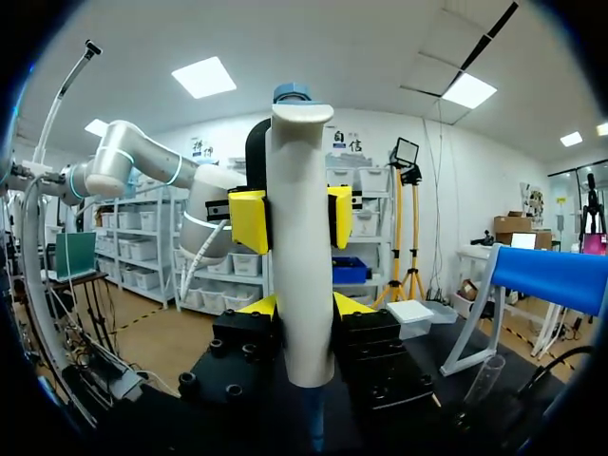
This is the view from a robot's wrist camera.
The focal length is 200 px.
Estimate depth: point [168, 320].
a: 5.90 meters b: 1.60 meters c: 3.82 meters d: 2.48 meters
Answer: b: 1.60 meters
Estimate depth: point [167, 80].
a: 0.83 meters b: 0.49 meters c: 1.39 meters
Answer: c: 1.39 meters
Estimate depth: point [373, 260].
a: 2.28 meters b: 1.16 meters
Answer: a: 2.28 meters
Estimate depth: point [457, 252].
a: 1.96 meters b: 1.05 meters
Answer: a: 1.96 meters
